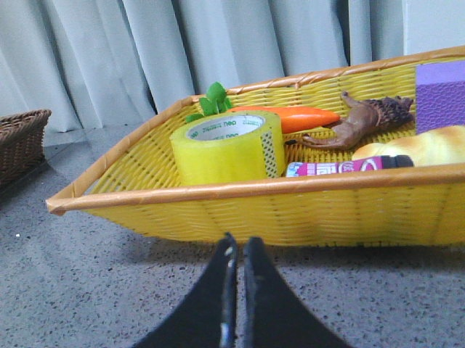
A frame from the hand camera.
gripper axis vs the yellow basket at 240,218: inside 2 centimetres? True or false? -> False
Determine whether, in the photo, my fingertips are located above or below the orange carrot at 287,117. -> Below
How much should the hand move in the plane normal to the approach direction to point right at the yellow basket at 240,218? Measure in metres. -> Right: 0.004 metres; down: 0.038 metres
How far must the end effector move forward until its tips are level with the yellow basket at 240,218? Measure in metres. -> Approx. 0.099 metres
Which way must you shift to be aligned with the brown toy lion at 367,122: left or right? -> Right
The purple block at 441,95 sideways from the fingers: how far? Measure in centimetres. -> Right: 18.6 centimetres
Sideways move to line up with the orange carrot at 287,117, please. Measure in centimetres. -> Right: 5.9 centimetres
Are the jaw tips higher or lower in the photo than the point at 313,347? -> Higher
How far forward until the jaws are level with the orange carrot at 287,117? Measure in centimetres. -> Approx. 27.5 centimetres
